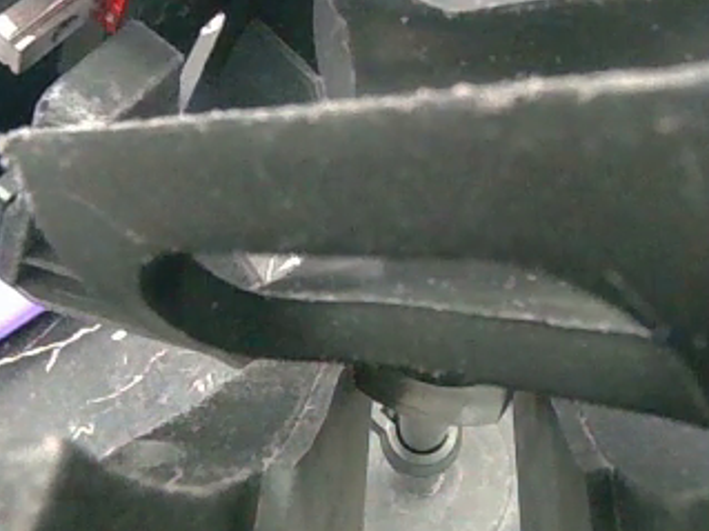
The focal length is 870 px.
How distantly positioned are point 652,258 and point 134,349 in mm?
385

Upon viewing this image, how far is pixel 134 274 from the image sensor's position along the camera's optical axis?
8.3 centimetres

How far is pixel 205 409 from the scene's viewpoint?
0.092 m

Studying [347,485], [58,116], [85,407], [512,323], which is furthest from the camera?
[85,407]

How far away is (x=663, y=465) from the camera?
0.070 metres

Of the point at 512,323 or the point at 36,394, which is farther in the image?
the point at 36,394

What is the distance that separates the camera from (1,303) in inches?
16.00

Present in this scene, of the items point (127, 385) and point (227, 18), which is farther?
point (127, 385)

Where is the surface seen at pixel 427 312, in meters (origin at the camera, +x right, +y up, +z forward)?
(0.006, -0.004, 0.071)

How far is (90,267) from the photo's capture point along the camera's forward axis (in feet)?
0.281

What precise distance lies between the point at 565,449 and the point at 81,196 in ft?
0.154

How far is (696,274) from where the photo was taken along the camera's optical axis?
0.047 m

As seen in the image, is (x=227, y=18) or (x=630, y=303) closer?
(x=630, y=303)

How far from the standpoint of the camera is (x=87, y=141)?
69 millimetres

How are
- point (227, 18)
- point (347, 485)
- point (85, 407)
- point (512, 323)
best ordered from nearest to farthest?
point (512, 323), point (347, 485), point (227, 18), point (85, 407)

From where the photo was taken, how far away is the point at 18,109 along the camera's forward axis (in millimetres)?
171

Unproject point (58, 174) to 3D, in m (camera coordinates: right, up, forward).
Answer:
(-0.024, 0.008, 0.074)

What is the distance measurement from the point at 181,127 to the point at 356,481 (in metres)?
0.054

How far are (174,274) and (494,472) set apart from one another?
0.294 m

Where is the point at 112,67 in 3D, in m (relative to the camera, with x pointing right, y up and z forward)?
(-0.038, 0.031, 0.139)

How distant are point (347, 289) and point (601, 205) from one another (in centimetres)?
3.5

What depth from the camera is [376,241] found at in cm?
6.2
